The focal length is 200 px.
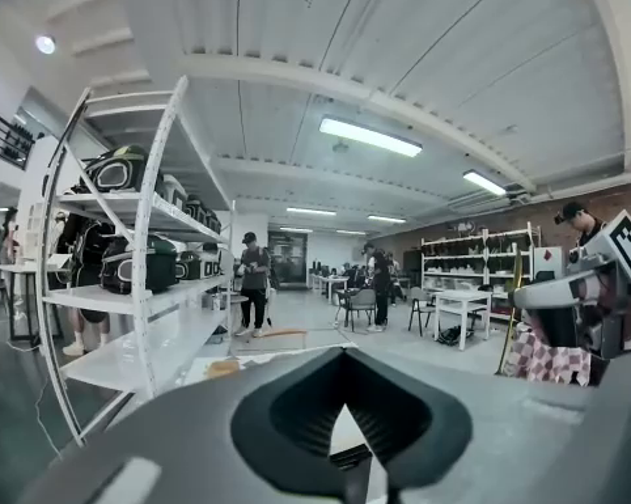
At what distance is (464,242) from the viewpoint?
12.464 ft

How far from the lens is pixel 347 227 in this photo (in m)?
5.225

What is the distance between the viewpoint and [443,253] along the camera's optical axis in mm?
4315

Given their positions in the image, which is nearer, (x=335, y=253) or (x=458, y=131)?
(x=458, y=131)

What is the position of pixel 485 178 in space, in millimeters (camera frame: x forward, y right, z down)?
(2192, 2465, -1092)

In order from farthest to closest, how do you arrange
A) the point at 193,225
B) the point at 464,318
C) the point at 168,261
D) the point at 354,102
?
the point at 464,318, the point at 354,102, the point at 193,225, the point at 168,261

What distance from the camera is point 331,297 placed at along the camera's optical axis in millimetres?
5531

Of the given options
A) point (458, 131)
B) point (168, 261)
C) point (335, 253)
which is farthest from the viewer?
point (335, 253)

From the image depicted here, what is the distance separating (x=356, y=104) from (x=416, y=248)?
432.5 cm

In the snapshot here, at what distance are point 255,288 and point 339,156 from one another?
8.158 feet

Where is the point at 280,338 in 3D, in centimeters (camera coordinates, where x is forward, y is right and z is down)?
(296.2, -55.7, 134.8)

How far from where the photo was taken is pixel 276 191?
4584 millimetres

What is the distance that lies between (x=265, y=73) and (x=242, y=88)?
0.500 m

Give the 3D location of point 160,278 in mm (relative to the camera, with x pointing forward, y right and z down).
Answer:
(853, -762, 128)

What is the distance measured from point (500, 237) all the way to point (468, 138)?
239.5 cm

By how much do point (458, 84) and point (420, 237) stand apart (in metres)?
4.148

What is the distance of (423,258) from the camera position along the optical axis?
4764 mm

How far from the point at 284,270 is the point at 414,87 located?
16.548 ft

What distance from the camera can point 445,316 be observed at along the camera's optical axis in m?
3.626

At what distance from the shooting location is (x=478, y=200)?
3.449 meters

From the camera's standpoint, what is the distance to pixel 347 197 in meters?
4.587

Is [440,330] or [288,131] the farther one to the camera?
[440,330]
